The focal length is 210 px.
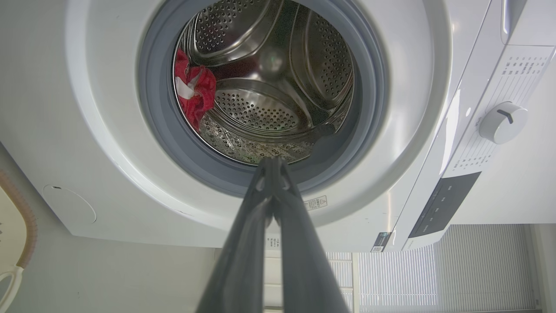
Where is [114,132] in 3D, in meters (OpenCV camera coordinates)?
(-0.259, -0.030, 0.334)

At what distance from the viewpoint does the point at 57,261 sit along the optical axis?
1.525 feet

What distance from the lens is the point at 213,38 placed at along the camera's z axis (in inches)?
24.31

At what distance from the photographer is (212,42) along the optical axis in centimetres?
62.2

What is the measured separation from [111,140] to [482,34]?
52.6 cm

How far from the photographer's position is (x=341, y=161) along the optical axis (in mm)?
343

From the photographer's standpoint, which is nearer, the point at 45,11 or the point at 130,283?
the point at 45,11

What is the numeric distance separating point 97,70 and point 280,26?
1.516 ft

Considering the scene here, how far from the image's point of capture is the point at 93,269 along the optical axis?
561 mm

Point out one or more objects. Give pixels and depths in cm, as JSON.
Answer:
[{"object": "drum", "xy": [255, 108], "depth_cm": 72.5}]

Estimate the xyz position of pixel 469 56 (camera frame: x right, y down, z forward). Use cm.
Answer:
(23.2, -11.5, 24.3)

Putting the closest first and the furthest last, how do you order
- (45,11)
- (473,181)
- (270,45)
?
(45,11) < (473,181) < (270,45)

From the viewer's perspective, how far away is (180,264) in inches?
41.29

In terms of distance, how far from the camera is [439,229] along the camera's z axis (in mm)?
420

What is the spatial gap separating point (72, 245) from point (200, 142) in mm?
447

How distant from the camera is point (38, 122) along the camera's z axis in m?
0.313

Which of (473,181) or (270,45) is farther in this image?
(270,45)

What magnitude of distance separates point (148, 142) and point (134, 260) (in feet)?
2.033
